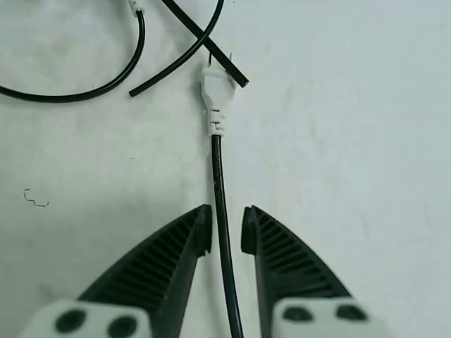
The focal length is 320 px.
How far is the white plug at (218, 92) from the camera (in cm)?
18.6
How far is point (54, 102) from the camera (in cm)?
16.4
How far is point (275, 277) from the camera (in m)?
0.09
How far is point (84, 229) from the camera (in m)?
0.15
